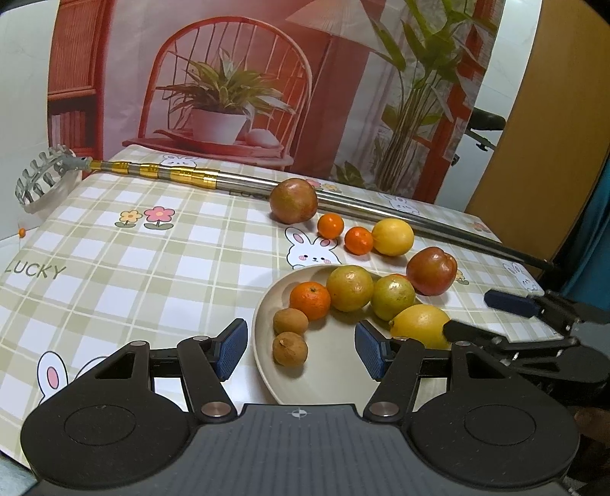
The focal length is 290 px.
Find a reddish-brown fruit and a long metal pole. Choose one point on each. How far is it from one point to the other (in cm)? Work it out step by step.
Reddish-brown fruit: pixel (294, 201), depth: about 36.7 cm
Long metal pole: pixel (366, 208), depth: about 45.8 cm
Gap in the image plane: about 11.8 cm
Depth gap = 45.8 - 36.7 = 9.1 cm
Distance = sqrt(gap in the image plane^2 + depth gap^2) = sqrt(11.8^2 + 9.1^2) = 14.9 cm
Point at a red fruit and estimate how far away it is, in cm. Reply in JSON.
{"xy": [432, 271], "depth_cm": 32.4}
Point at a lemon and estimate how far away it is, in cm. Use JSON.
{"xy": [393, 239], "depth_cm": 37.4}
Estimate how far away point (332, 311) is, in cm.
28.0
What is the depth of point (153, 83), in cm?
53.4
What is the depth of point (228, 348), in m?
0.110
